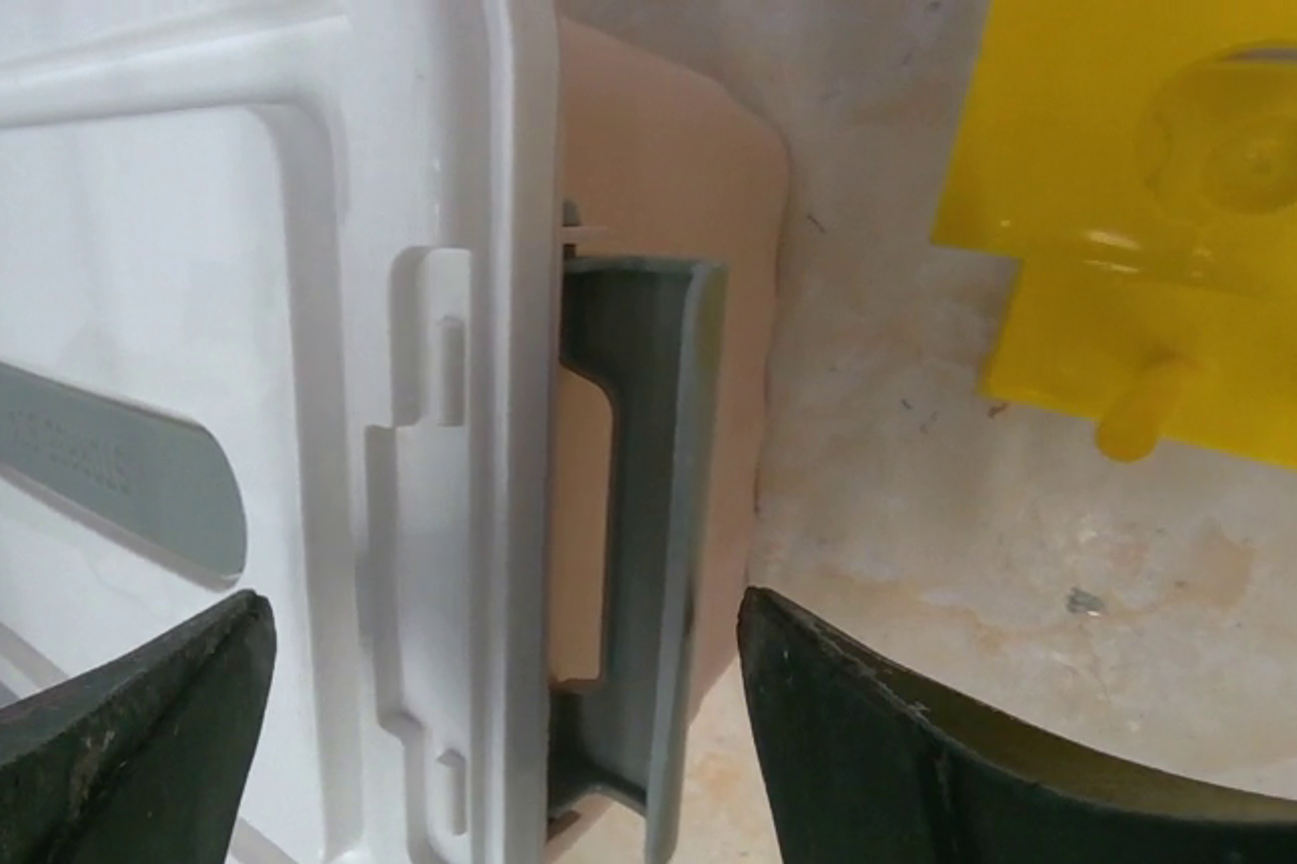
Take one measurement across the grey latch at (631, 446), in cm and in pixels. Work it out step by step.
True size: about 9.0 cm
Edge pixels: (602, 790), (647, 258)
Size in the image = sqrt((647 - 602)^2 + (790 - 258)^2) = 534 px
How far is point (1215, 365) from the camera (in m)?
0.176
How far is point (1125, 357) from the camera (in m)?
0.185
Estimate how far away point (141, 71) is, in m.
0.159
